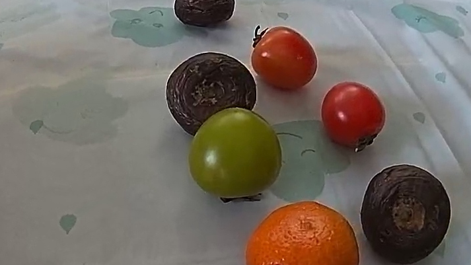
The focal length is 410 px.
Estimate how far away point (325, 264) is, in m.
0.130
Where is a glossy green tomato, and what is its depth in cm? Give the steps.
Location: (236, 151)
Endpoints: (189, 153), (281, 153)
Apparent size = 281 - 189 = 92 px
Real size ~ 3.6 cm
Distance from the camera = focal length * real size / apparent size = 410 * 3.6 / 92 = 16.0 cm
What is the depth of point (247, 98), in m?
0.180
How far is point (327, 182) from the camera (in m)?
0.185
